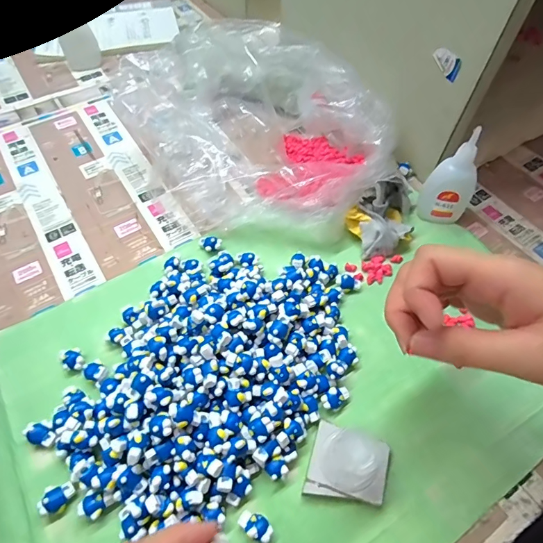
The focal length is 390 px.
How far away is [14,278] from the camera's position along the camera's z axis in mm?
349

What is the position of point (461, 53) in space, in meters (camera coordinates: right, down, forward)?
(0.162, -0.187, 0.336)

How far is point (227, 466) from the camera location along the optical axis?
0.820 feet

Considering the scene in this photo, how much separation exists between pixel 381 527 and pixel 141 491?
153mm

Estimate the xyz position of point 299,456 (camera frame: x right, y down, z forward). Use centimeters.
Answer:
(1.9, 12.8, 27.2)

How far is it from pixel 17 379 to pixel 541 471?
15.11 inches

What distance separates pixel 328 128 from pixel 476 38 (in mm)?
157

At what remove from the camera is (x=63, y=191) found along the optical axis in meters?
0.408

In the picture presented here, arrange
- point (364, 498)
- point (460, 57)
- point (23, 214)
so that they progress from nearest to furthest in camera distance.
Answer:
point (364, 498)
point (460, 57)
point (23, 214)

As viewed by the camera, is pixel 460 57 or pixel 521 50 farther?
pixel 521 50

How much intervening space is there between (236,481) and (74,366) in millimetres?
148

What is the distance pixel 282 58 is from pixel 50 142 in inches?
10.99

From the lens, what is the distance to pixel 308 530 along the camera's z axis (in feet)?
0.816

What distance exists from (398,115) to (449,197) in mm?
111

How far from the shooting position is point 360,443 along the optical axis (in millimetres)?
238

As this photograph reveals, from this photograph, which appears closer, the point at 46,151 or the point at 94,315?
the point at 94,315

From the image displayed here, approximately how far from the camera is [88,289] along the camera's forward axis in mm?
344

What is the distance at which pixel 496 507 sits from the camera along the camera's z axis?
257 mm

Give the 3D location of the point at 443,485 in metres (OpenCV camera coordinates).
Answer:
(0.115, 0.143, 0.263)

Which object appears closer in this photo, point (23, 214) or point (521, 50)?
point (23, 214)

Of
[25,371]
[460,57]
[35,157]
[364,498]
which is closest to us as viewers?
[364,498]

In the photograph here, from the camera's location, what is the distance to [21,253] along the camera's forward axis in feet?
1.196

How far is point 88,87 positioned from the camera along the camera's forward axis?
504 millimetres
